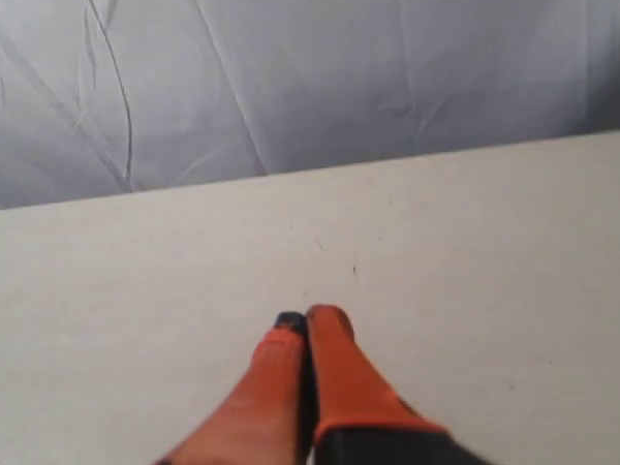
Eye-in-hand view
Prompt: How far away from the viewer does point (110, 334) sit? Give it in centimeters.
Response: 55.5 cm

Prompt: i need the depth for point (136, 181)
Give it in centimeters.
Response: 88.9 cm

Prompt: Determine whether point (582, 29) is located at a distance greater than 90 cm from the camera. Reply YES or NO.
Response: NO

Prompt: Depth of point (38, 189) from the viewer? Give it in centimeters.
Response: 92.7 cm

